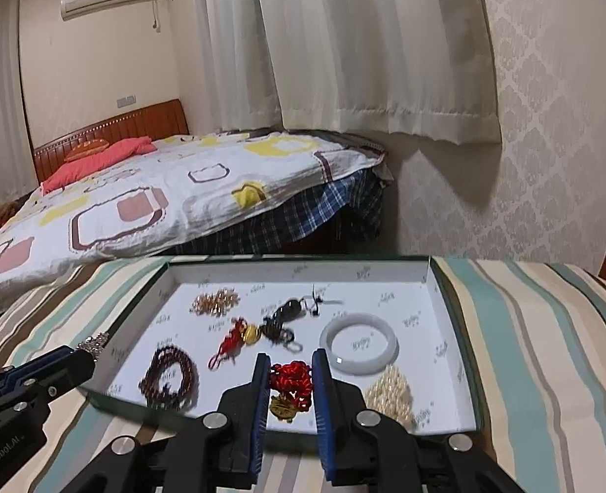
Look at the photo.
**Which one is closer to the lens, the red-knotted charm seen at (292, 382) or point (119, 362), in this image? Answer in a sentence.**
Between the red-knotted charm seen at (292, 382) and point (119, 362), the one closer to the camera is the red-knotted charm seen at (292, 382).

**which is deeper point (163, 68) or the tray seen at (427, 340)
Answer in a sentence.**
Of point (163, 68) and the tray seen at (427, 340), the one sitting further away is point (163, 68).

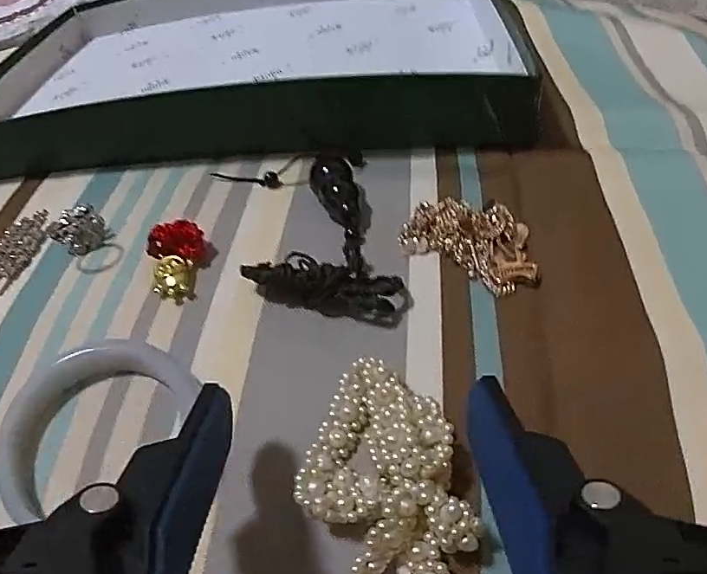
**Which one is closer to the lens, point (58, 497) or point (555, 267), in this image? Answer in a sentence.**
Between point (58, 497) and point (555, 267), the one closer to the camera is point (58, 497).

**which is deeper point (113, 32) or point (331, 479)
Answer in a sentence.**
Of point (113, 32) and point (331, 479), the one sitting further away is point (113, 32).

